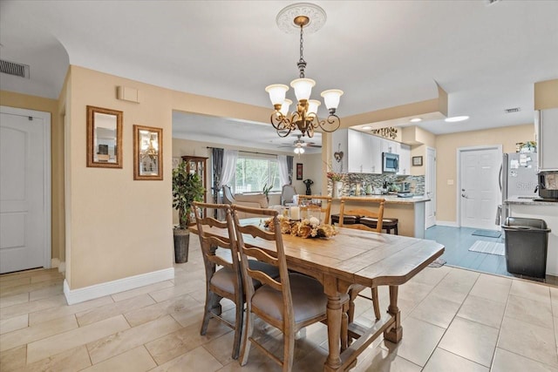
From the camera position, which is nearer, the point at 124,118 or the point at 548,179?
the point at 124,118

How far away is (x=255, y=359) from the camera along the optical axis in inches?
69.9

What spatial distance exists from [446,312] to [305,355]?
4.80ft

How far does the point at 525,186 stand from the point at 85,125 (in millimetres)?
6913

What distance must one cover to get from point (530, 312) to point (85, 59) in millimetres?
4830

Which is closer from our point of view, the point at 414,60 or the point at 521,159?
the point at 414,60

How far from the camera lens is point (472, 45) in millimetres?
2439

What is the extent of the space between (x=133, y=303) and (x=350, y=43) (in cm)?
324

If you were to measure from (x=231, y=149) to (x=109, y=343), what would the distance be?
671 centimetres

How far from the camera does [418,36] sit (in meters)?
2.28

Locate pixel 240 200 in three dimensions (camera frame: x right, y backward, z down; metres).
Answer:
(-1.02, -6.91, 0.39)

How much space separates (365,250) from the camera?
5.48ft

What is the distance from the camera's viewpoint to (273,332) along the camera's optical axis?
2.08 meters

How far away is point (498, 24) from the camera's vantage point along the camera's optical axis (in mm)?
2125

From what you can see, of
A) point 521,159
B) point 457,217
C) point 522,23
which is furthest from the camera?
point 457,217

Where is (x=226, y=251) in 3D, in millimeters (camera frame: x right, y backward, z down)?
(-852, -4246, 1056)

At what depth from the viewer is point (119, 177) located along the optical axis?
113 inches

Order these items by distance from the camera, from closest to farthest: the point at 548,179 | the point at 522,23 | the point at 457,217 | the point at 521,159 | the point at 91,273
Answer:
1. the point at 522,23
2. the point at 91,273
3. the point at 548,179
4. the point at 521,159
5. the point at 457,217

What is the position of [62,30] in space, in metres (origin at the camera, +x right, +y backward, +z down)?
(-1.85, -2.24, -1.32)

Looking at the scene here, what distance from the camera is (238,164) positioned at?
28.3 feet

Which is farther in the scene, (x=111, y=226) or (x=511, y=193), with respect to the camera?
(x=511, y=193)

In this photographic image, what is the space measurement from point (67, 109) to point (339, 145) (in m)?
3.92

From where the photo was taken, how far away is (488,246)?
15.5 ft
